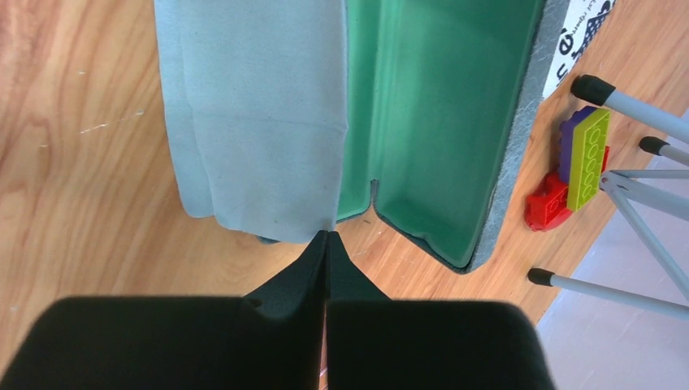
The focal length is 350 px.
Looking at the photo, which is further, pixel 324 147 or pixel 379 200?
pixel 379 200

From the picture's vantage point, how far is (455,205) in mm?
147

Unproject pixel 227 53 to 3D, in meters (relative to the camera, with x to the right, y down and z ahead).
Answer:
(-0.039, -0.048, 0.120)

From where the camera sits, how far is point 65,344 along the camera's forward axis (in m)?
0.031

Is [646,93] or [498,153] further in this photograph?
[646,93]

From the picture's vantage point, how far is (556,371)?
52.9 centimetres

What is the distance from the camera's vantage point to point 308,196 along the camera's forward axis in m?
0.141

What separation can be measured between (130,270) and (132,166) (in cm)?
4.9

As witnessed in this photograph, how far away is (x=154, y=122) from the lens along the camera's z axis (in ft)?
0.440

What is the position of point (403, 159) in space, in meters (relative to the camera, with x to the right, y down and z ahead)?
(0.030, -0.016, 0.170)

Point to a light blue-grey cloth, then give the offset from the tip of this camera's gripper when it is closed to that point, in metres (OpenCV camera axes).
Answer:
(252, 106), offset (-0.027, -0.051, -0.022)

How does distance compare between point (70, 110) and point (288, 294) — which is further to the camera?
point (70, 110)

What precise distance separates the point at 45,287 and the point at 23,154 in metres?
0.056

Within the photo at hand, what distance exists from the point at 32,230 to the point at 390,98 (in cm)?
15.2

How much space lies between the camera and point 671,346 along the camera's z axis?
1.487 feet

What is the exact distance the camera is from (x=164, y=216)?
152 mm

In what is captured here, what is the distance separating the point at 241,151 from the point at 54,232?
0.077m

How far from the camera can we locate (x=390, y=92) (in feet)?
0.525
